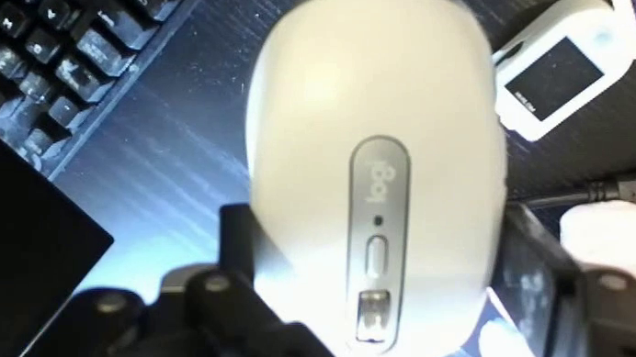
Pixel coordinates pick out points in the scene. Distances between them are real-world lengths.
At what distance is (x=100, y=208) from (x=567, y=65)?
277 millimetres

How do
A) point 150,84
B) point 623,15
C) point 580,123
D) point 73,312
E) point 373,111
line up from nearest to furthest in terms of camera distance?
point 73,312 → point 373,111 → point 623,15 → point 580,123 → point 150,84

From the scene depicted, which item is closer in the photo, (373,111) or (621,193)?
(373,111)

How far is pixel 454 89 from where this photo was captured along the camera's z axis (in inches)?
5.86

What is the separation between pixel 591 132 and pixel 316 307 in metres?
0.230

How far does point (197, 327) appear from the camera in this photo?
115 mm

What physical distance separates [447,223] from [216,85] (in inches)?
9.12

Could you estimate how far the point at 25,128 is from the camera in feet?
1.156

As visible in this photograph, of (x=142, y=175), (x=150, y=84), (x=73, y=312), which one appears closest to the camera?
(x=73, y=312)

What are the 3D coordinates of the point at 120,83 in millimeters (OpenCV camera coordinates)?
(-103, -50, 344)

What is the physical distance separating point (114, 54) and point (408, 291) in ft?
0.743

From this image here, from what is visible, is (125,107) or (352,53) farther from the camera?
(125,107)

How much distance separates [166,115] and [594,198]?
22.7 cm

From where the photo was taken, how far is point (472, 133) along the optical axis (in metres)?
0.151

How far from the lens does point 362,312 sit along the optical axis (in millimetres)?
159

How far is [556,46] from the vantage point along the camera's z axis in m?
0.290

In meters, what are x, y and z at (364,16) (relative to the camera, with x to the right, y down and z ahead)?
(0.010, -0.035, 0.149)

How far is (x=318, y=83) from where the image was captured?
0.145 meters

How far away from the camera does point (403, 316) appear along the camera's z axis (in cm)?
16.0

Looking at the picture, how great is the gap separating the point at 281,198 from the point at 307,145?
0.014m

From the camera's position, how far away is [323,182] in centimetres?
14.9

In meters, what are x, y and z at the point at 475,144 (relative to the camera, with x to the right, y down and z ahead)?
(0.034, -0.007, 0.152)

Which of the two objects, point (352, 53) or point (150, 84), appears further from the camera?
point (150, 84)
